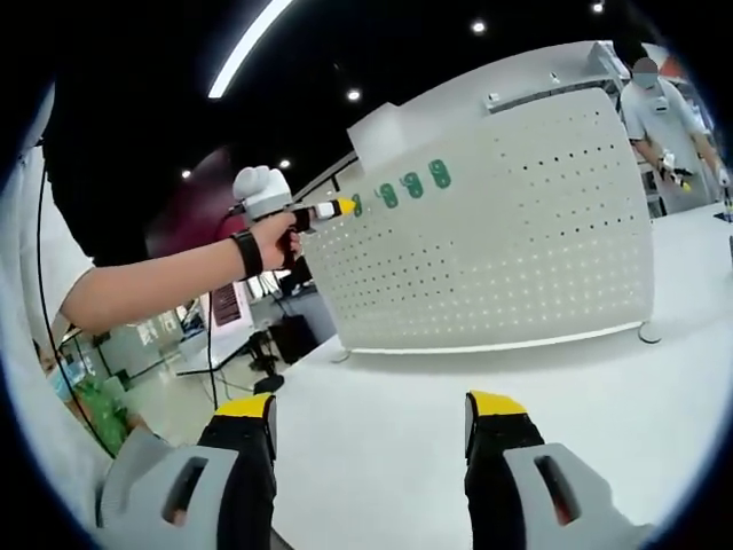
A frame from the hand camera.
The spot at (554,387) — depth? [inches] No need to be exact.
9

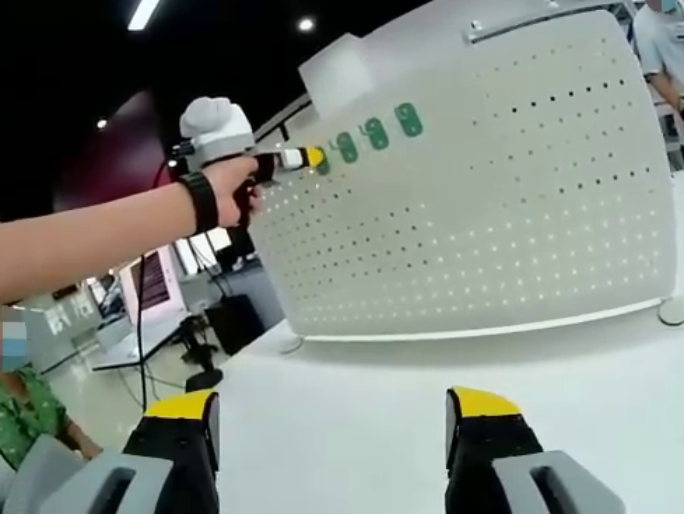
The spot at (262,269) — depth? [inches] No need to be exact.
95

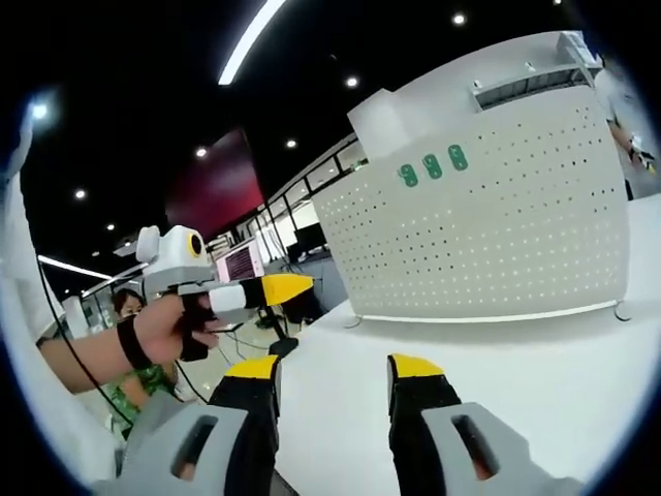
The spot at (315,318) — depth? [inches] No need to be exact.
107

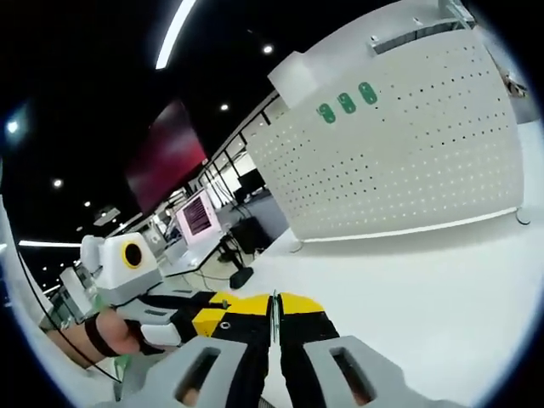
The spot at (342,62) — depth? [inches] No need to be exact.
72

